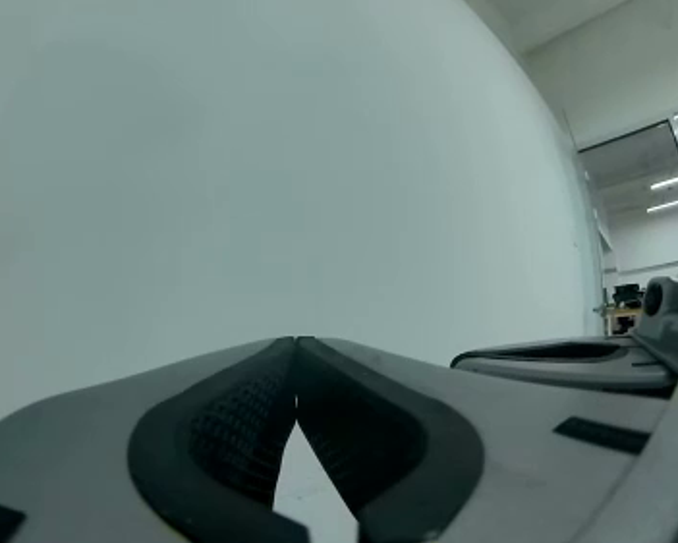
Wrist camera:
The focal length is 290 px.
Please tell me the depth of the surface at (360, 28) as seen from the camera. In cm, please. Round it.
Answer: 52
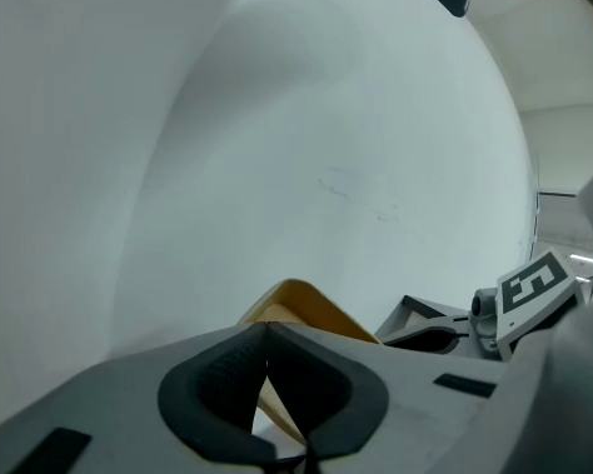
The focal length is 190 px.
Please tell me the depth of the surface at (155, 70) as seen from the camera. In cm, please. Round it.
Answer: 13
